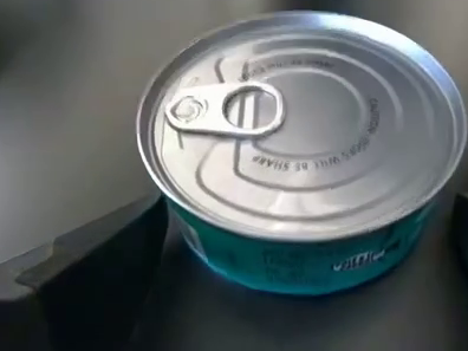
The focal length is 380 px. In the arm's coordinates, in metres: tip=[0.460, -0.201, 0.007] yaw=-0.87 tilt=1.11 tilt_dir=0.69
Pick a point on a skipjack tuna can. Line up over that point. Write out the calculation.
Skipjack tuna can: at (301, 114)
Spot straight below the gripper: (312, 208)
Error right in the picture ~ -0.005 m
Error up in the picture ~ 0.004 m
Picture right, in the arm's axes = (cos(yaw), sin(yaw)) = (cos(-0.87), sin(-0.87)) = (0.645, -0.764)
Picture up, in the arm's axes = (-sin(yaw), cos(yaw)) = (0.764, 0.645)
Move = error right * picture right + error up * picture up = -0.005 * (0.645, -0.764) + 0.004 * (0.764, 0.645) = (0.000, 0.006) m
New position = tip + move = (0.460, -0.201) + (0.000, 0.006) = (0.460, -0.195) m
Distance to move = sqrt(0.000**2 + 0.006**2) = 0.006 m
Lined up already (within 0.02 m)? 0.006 < 0.02, so yes
